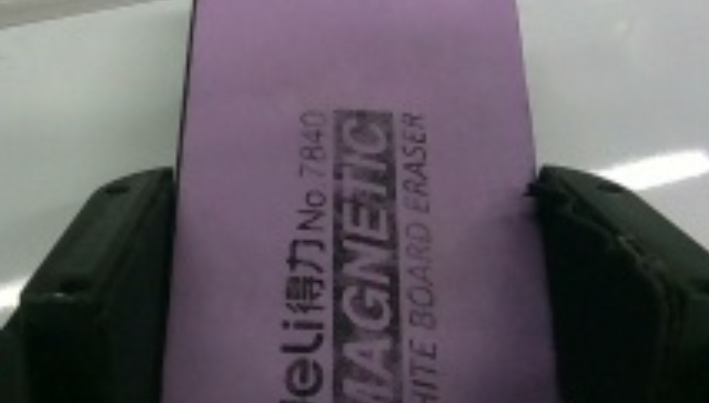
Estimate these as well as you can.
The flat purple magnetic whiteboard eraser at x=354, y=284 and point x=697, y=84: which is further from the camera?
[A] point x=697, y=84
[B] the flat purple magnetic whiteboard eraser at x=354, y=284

A

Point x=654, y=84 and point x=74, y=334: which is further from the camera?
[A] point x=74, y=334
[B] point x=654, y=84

B

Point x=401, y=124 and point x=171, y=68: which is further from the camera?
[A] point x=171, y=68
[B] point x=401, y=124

A

